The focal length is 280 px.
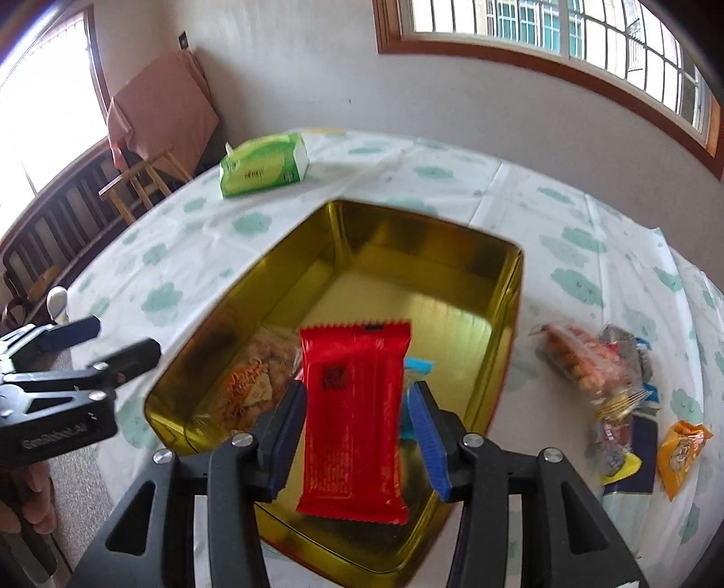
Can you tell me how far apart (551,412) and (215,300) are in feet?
0.99

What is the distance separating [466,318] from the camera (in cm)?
20.6

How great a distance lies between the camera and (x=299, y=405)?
0.10m

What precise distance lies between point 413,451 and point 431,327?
0.09 meters

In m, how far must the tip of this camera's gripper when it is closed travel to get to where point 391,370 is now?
0.02

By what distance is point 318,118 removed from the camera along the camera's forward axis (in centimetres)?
124.7

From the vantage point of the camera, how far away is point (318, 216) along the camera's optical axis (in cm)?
23.4

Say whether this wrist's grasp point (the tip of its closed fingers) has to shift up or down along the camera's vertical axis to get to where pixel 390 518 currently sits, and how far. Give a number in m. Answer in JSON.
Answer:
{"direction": "down", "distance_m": 0.057}

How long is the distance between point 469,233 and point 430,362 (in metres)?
0.10

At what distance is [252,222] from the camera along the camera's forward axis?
326mm

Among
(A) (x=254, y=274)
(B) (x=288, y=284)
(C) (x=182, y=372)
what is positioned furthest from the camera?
(B) (x=288, y=284)

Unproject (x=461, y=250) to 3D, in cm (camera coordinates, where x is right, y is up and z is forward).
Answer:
(8.7, 5.2, 21.4)

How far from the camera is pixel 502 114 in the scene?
0.75 metres

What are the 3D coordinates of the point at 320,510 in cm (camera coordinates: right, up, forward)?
(-1.7, -9.4, 10.8)

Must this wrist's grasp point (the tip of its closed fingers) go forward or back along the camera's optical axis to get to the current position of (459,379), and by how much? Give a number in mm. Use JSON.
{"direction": "forward", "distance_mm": 47}

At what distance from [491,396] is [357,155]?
450mm

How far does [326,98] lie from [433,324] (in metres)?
1.47

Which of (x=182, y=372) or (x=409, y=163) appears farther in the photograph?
(x=409, y=163)

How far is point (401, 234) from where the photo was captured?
23.5 cm

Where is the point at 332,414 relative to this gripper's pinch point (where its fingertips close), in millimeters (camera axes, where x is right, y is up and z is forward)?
(-13, -12, -3)

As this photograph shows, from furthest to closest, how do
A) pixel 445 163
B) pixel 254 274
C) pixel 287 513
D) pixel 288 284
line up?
pixel 445 163 → pixel 288 284 → pixel 254 274 → pixel 287 513

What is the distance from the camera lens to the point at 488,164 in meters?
0.39

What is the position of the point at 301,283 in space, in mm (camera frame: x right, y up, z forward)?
(-49, 26, 243)

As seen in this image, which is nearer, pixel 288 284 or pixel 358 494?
pixel 358 494

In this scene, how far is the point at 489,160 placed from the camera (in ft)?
1.33

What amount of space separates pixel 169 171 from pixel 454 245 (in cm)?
205.9
